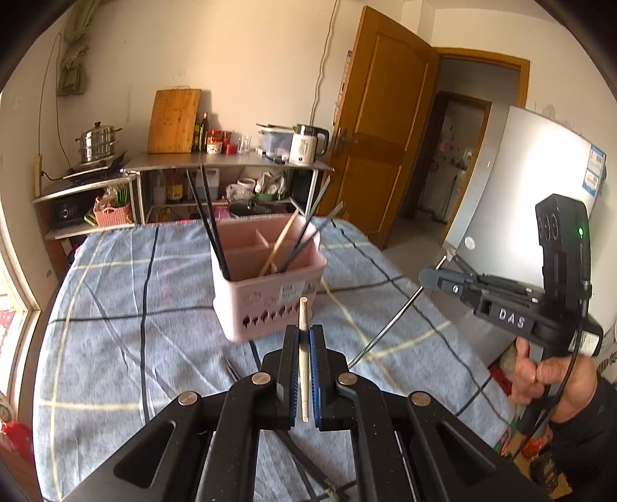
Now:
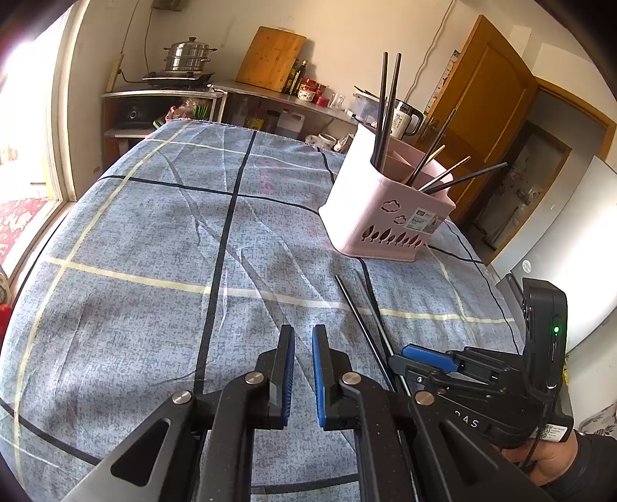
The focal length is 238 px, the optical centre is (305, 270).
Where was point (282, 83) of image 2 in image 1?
[189, 142]
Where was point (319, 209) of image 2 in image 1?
[213, 302]
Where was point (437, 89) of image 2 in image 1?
[339, 96]
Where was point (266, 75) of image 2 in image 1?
[173, 140]
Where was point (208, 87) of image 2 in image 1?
[122, 172]
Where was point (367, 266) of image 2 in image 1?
[257, 347]
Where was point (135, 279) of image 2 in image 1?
[98, 407]
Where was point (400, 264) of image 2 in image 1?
hidden
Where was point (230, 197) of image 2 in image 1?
[140, 320]
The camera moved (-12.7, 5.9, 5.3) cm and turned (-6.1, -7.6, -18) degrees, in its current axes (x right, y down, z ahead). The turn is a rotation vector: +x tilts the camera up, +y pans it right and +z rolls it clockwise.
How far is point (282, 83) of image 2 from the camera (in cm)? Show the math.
Match in image 1: (189, 142)
Lens distortion: too large to triangulate
Estimated depth: about 112.3 cm
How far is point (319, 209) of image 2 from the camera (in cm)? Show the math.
Match in image 1: (213, 302)
Lens distortion: too large to triangulate
Estimated depth: about 33.8 cm
